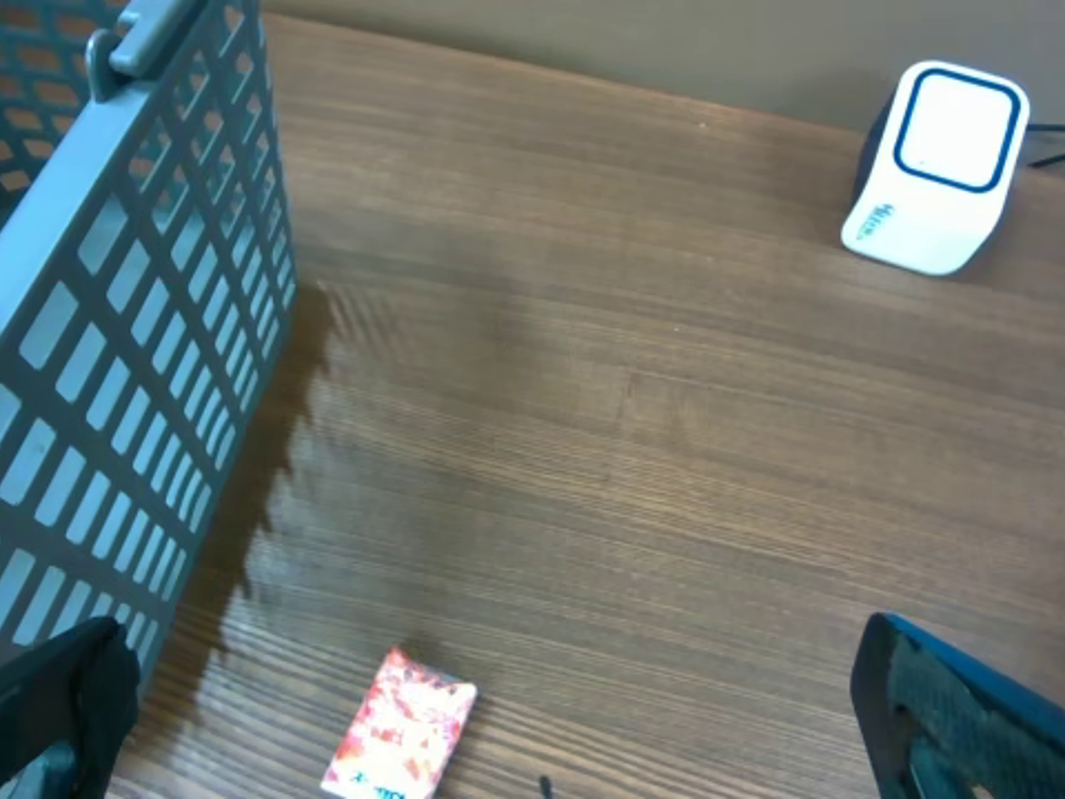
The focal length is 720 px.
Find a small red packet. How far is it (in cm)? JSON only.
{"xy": [402, 733], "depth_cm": 34.9}
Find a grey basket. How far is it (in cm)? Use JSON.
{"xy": [9, 467], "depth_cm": 20.8}
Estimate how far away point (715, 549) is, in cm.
43.1
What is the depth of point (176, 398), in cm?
31.1
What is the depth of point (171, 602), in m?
0.37
